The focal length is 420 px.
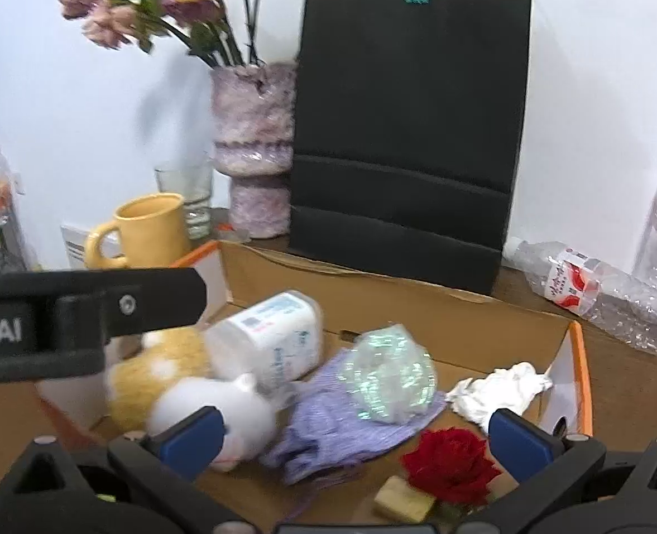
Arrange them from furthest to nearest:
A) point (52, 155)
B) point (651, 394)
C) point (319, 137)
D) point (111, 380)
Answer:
point (52, 155)
point (319, 137)
point (651, 394)
point (111, 380)

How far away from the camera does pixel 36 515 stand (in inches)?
1.86

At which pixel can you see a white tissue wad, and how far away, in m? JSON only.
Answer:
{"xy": [497, 391], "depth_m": 0.265}

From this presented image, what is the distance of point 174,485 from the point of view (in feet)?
0.21

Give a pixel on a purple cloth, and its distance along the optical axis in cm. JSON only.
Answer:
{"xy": [346, 424], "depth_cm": 25.1}

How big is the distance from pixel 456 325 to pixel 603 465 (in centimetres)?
25.3

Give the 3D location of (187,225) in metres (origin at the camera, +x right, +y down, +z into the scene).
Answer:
(-0.198, -0.061, 0.562)

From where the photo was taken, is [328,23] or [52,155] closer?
[328,23]

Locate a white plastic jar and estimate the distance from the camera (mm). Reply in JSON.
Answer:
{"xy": [273, 335], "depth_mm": 279}

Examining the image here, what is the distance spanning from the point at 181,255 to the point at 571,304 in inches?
18.41

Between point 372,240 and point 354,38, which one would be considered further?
point 372,240

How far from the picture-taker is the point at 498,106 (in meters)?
0.35

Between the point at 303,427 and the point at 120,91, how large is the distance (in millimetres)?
840

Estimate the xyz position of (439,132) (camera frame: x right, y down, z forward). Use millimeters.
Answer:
(108, -137, 391)

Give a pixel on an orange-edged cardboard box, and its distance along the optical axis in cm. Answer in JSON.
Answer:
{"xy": [413, 296], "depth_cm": 32.5}

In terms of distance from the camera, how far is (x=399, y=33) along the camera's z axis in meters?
0.38

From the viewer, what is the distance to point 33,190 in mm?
1184

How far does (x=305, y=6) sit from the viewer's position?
1.320 ft

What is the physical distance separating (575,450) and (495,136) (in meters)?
0.35

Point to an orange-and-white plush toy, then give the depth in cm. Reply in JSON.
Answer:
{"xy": [150, 374], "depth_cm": 24.6}

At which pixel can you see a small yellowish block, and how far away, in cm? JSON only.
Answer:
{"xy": [404, 503], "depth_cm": 20.6}

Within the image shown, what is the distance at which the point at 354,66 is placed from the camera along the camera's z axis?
408mm

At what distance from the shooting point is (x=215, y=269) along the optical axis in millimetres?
396
